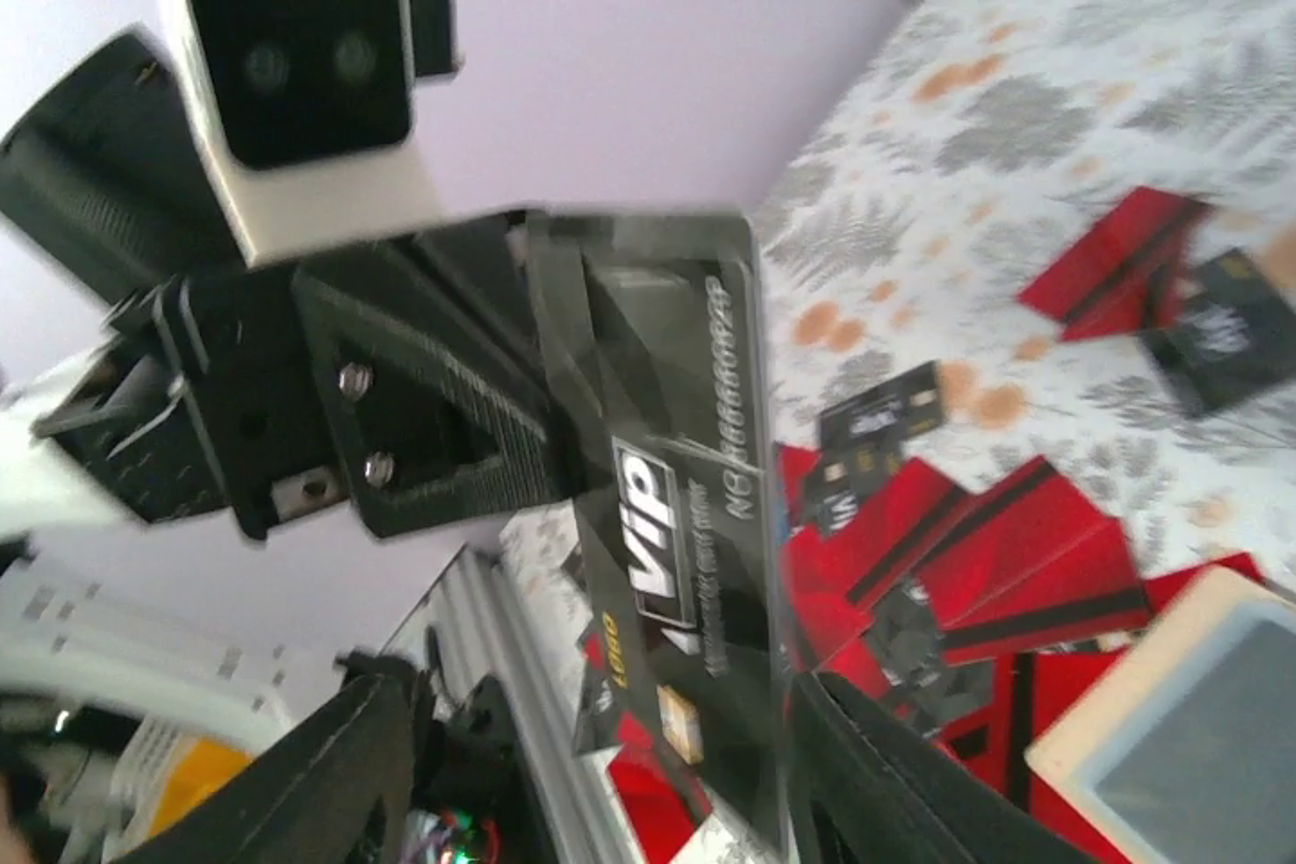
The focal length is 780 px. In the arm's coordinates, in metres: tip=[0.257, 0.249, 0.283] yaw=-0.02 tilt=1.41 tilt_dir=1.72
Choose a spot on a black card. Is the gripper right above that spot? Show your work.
Black card: pixel (1237, 346)
Going straight down, the gripper lands at: (743, 787)
Error right in the image: about 0.121 m
Error up in the image: about 0.239 m
Image right, in the arm's axes = (cos(yaw), sin(yaw)) = (cos(-0.02), sin(-0.02)) = (1.000, -0.020)
Image up, in the arm's axes = (-sin(yaw), cos(yaw)) = (0.020, 1.000)
Move = error right * image right + error up * image up = 0.121 * (1.000, -0.020) + 0.239 * (0.020, 1.000) = (0.126, 0.237) m
Target = tip + move = (0.257, 0.249) + (0.126, 0.237) = (0.383, 0.486) m
Length of the move = sqrt(0.126^2 + 0.237^2) = 0.268 m
Lined up (within 0.02 m)? 0.268 >= 0.02, so no
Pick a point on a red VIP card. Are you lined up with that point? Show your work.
Red VIP card: pixel (1106, 292)
Going straight down, the gripper lands at: (743, 787)
Error right in the image: about 0.101 m
Error up in the image: about 0.312 m
Image right, in the arm's axes = (cos(yaw), sin(yaw)) = (cos(-0.02), sin(-0.02)) = (1.000, -0.020)
Image up, in the arm's axes = (-sin(yaw), cos(yaw)) = (0.020, 1.000)
Move = error right * image right + error up * image up = 0.101 * (1.000, -0.020) + 0.312 * (0.020, 1.000) = (0.107, 0.310) m
Target = tip + move = (0.257, 0.249) + (0.107, 0.310) = (0.364, 0.559) m
Length of the move = sqrt(0.107^2 + 0.310^2) = 0.328 m
Lined up (within 0.02 m)? 0.328 >= 0.02, so no
